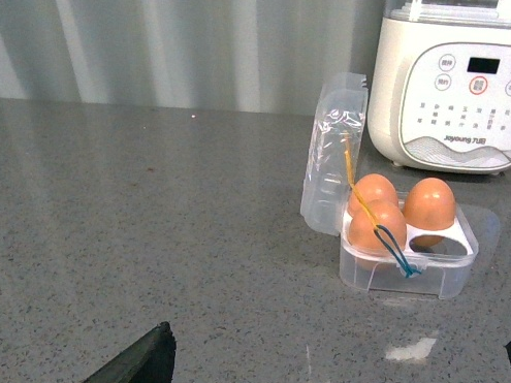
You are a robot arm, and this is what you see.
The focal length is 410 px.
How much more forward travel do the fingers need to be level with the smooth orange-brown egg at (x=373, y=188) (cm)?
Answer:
22.4 centimetres
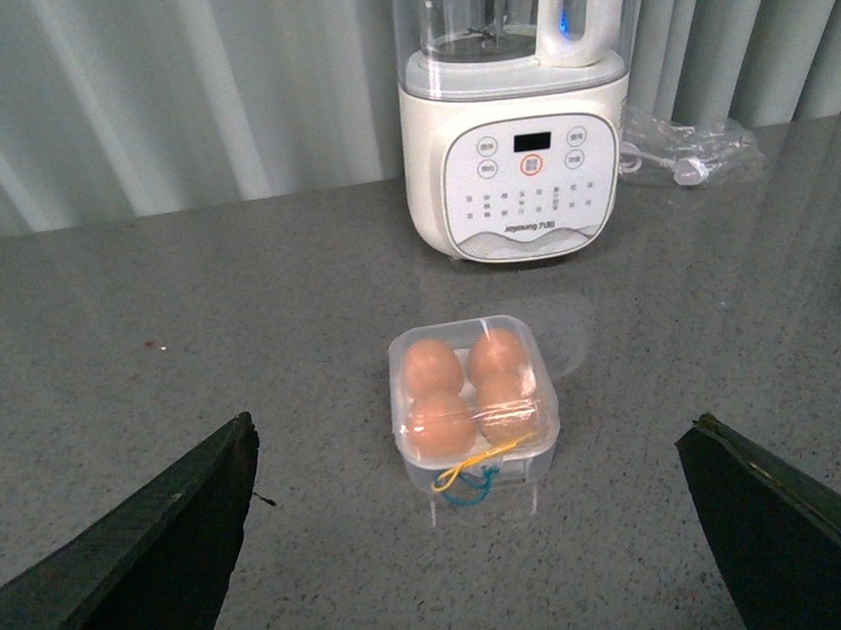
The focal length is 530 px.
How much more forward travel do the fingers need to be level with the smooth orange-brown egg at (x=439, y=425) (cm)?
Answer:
15.0 centimetres
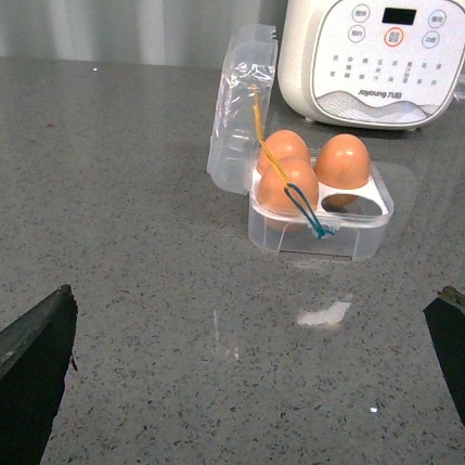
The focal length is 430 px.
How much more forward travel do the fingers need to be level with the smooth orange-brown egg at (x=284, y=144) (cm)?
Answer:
22.5 centimetres
